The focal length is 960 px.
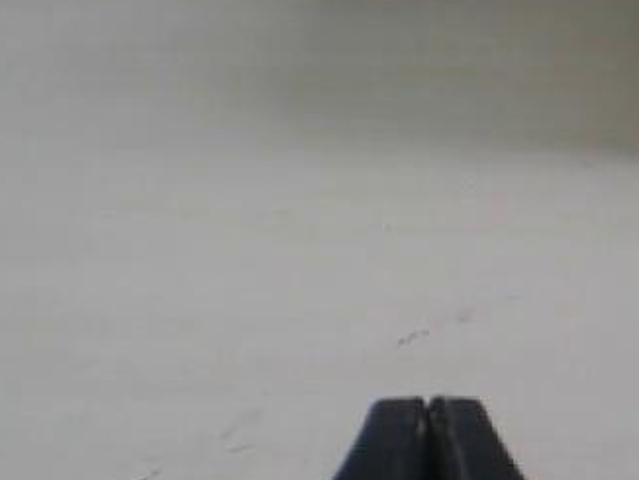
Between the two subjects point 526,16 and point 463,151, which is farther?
point 526,16

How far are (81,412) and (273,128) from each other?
0.679 feet

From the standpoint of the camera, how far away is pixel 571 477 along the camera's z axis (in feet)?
1.066

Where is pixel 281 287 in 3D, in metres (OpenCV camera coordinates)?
(-0.016, 0.020, 0.417)

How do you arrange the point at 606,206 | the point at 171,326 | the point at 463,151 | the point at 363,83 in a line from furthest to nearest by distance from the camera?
the point at 363,83 → the point at 463,151 → the point at 606,206 → the point at 171,326

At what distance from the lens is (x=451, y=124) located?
51.5 centimetres

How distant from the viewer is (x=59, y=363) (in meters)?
0.392

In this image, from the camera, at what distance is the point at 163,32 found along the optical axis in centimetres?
63.0

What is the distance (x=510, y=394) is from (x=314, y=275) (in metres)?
0.107

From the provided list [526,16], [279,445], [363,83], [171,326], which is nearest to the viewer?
[279,445]

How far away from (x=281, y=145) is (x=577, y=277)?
0.178 m

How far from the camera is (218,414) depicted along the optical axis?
0.363m

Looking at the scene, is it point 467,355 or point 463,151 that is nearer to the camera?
point 467,355

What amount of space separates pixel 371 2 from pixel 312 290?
298 millimetres

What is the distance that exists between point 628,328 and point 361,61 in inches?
10.46

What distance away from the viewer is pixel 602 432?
0.339 metres

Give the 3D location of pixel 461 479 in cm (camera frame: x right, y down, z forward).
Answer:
(1.4, 2.3, 9.4)

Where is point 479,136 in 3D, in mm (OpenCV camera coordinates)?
(84, -55, 503)

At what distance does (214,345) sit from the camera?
1.287 ft

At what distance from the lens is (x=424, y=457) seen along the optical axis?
9.9 centimetres

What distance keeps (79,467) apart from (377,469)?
274 millimetres

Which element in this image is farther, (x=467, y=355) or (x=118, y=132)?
(x=118, y=132)

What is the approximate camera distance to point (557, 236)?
430 millimetres
